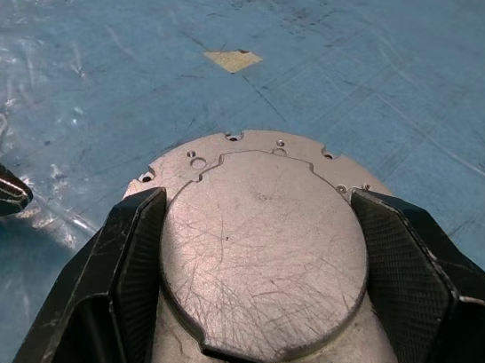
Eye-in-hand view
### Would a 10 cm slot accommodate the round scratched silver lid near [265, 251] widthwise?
Yes

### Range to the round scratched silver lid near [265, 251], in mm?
90

